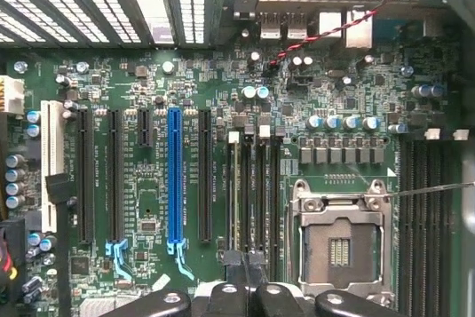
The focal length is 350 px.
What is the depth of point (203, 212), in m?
0.243
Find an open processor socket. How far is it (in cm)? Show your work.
Position in the image: (341, 246)
Endpoints: (301, 242), (391, 241)
Apparent size = √((391 - 301)² + (242 - 241)²) = 90 px
Real size ≈ 6.7 cm
Distance from the camera = focal length × real size / apparent size = 350 × 6.7 / 90 = 26.1 cm
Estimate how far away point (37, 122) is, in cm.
23.6
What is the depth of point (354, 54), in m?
0.237
